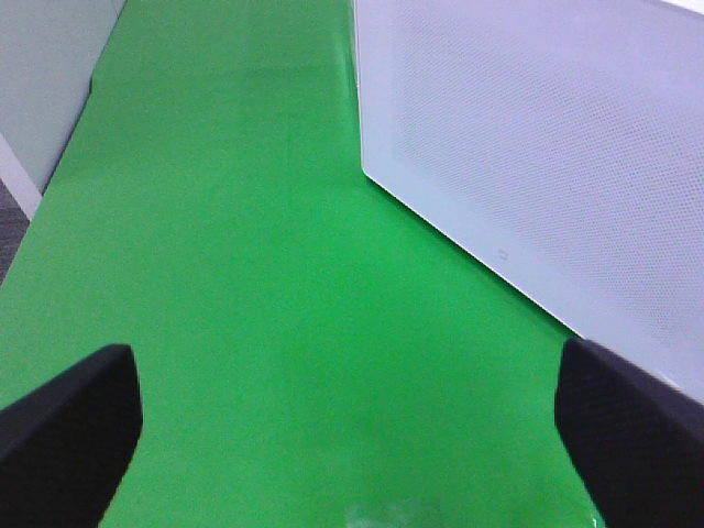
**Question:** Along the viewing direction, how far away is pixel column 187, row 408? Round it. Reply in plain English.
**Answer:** Maybe 40 cm.

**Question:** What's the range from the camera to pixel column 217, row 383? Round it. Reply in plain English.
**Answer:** Estimated at 42 cm.

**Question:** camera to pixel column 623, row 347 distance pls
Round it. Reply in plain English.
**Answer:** It's about 38 cm away.

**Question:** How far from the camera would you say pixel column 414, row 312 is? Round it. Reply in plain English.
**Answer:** It's roughly 45 cm from the lens.

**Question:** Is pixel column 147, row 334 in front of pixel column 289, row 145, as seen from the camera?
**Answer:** yes

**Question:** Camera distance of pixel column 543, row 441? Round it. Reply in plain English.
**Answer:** Estimated at 37 cm.

